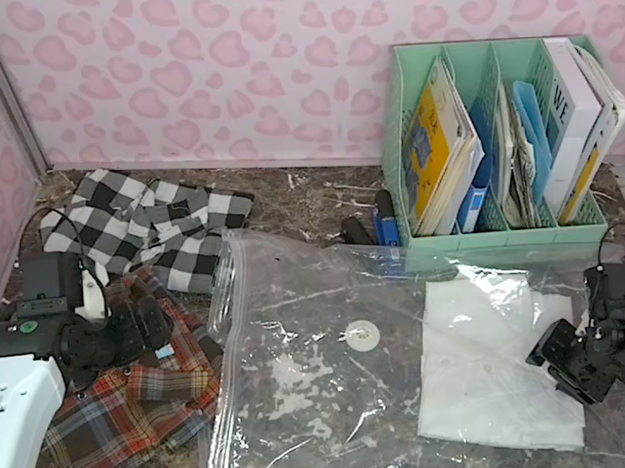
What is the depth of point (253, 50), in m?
1.088
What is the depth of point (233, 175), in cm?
122.8
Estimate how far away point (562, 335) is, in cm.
85.1
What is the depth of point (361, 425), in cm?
82.8
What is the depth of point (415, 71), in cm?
106.8
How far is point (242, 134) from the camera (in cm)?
122.6
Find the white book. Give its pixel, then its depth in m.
(573, 157), 1.011 m
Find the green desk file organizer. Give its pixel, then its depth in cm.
(486, 147), 89.4 cm
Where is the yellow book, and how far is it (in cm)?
(443, 149), 95.7 cm
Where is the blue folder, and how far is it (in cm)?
(531, 123), 94.6 cm
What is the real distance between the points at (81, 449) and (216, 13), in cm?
69.5
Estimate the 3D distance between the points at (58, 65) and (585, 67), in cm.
88.0
